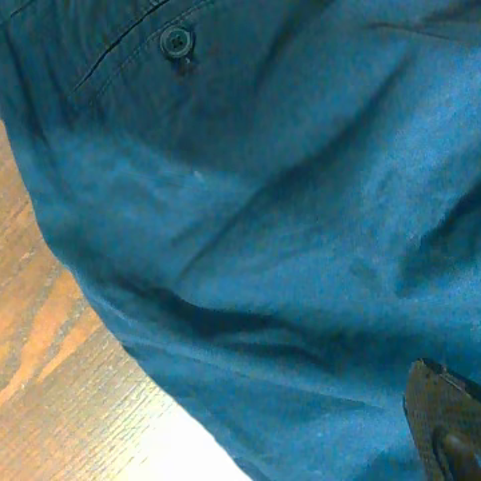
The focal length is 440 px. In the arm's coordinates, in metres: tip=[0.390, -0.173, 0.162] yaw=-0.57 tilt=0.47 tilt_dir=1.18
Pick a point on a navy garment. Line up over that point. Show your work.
Navy garment: pixel (321, 167)
Where the gripper would land: (211, 318)
Offset right in the picture ≈ 0.048 m
Offset up in the picture ≈ 0.068 m
Picture right, in the arm's axes = (cos(yaw), sin(yaw)) = (cos(-0.57), sin(-0.57)) = (0.842, -0.540)
Picture up, in the arm's axes = (-sin(yaw), cos(yaw)) = (0.540, 0.842)
Move = offset right · picture right + offset up · picture up = 0.048 · (0.842, -0.540) + 0.068 · (0.540, 0.842) = (0.077, 0.031) m
Target = tip + move = (0.390, -0.173) + (0.077, 0.031) = (0.467, -0.142) m
Length of the move = √(0.077² + 0.031²) = 0.083 m
Lined up already (within 0.02 m)? 0.083 ≥ 0.02, so no
